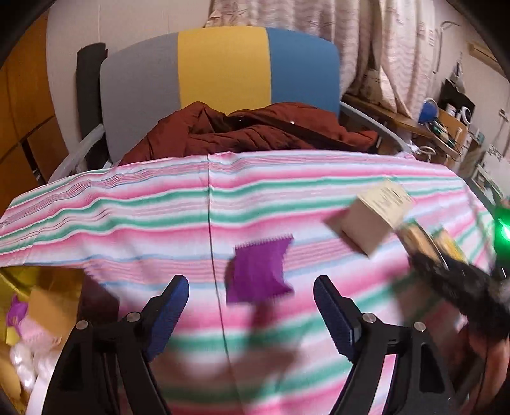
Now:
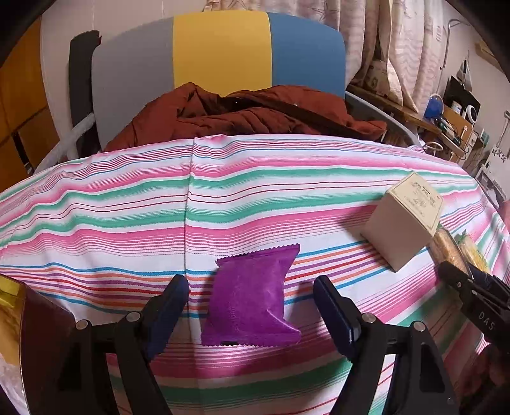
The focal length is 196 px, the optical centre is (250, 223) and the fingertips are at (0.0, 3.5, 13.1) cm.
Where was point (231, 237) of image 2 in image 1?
[243, 233]
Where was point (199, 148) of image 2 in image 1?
[213, 164]
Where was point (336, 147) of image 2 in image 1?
[326, 161]
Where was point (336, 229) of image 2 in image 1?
[322, 226]
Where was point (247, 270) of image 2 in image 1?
[256, 255]
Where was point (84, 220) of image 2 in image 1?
[121, 222]
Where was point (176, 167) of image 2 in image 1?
[196, 180]
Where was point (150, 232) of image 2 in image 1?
[182, 230]
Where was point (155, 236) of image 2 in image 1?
[186, 233]
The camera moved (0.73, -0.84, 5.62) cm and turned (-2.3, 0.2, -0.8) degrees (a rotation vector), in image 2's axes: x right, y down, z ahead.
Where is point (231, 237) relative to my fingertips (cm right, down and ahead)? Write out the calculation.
Same point in image 1: (243, 233)
Lens distortion: small
Without the rotation = (243, 233) rotated by (2.3, -0.2, 0.8) degrees = (242, 225)
Disparity in y = 225 − 237 = -12 px
Pixels from centre = 225 − 223 = 2 px
Depth = (focal length × move down − pixels from centre × move ahead) / disparity = (196 × (-0.84) − 2 × 5.62) / (-12) = (-164.64 − 11.24) / (-12) = -175.88 / (-12) = 14.7 cm
Right of the camera = (x − centre x) × depth / focal length = (231 − 250) × 14.7 / 196 = -1.4 cm
Down from the camera = (y − centre y) × depth / focal length = (237 − 223) × 14.7 / 196 = 1.0 cm
Offset = (right, down, depth) − fingertips = (-1.4, 1.0, 14.7) − (0.0, 3.5, 13.1) = (-1.4, -2.5, 1.6) cm
Between the fingers? no
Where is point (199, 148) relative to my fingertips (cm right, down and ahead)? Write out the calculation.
Same point in image 1: (213, 164)
Lens distortion: too large to triangulate
Depth ≈ 23.0 cm
Right of the camera ≈ -6.5 cm
Down from the camera ≈ -9.4 cm
Offset = (right, down, depth) − fingertips = (-6.5, -9.4, 23.0) − (0.0, 3.5, 13.1) = (-6.5, -12.9, 9.9) cm
Between the fingers? no
